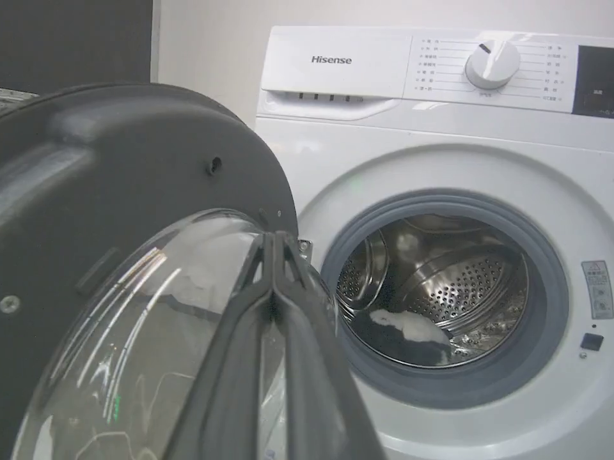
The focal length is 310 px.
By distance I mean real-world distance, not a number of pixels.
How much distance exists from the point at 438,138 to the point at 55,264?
423 millimetres

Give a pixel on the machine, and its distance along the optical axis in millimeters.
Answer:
(444, 147), 422 millimeters

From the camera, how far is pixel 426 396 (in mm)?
511

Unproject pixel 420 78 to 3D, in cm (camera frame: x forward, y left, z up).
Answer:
(41.0, -14.5, 19.5)

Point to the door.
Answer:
(29, 191)

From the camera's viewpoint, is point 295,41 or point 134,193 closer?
point 134,193

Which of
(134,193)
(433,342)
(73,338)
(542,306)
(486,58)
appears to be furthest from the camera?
(433,342)

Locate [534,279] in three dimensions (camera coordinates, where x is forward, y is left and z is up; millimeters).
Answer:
(448, -307, -67)

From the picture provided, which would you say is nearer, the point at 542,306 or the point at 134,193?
the point at 134,193

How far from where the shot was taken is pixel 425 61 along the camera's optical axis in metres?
0.407

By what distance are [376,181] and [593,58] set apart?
0.287 meters

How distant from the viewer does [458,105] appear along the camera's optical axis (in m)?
0.407

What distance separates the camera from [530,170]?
1.349ft

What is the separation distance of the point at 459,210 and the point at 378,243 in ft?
1.321

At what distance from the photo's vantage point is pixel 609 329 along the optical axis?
429 mm

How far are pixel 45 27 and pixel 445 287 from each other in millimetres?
1077

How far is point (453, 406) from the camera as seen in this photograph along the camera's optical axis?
0.504m

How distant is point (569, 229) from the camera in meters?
0.417

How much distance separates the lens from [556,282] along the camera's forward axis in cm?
42.9
